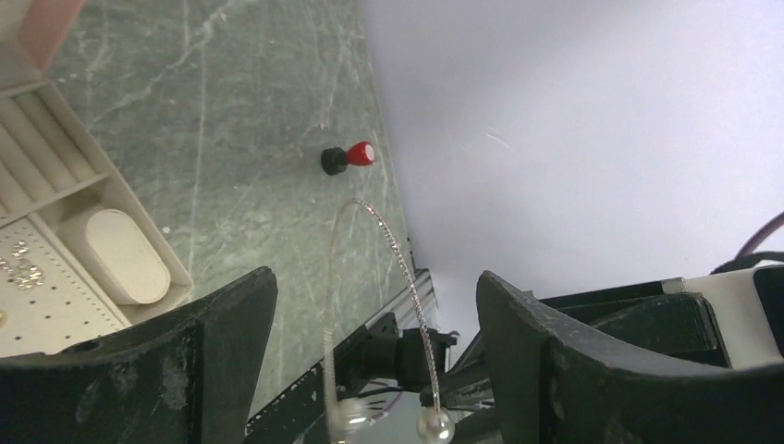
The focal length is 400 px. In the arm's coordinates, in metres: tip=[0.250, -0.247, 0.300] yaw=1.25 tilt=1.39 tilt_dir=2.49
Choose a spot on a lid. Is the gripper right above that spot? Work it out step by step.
Lid: at (36, 20)
Where the gripper would land: (85, 299)
Offset right in the picture: about -0.071 m
Offset up in the picture: about 0.142 m
Picture right, in the arm's axes = (cos(yaw), sin(yaw)) = (cos(1.25), sin(1.25)) = (0.315, 0.949)
Picture up, in the arm's axes = (-sin(yaw), cos(yaw)) = (-0.949, 0.315)
Move = offset right * picture right + offset up * picture up = -0.071 * (0.315, 0.949) + 0.142 * (-0.949, 0.315) = (-0.157, -0.023) m
New position = tip + move = (0.250, -0.247) + (-0.157, -0.023) = (0.093, -0.270) m
Length of the move = sqrt((-0.157)^2 + (-0.023)^2) = 0.159 m
Lined up (within 0.02 m)? 0.159 >= 0.02, so no
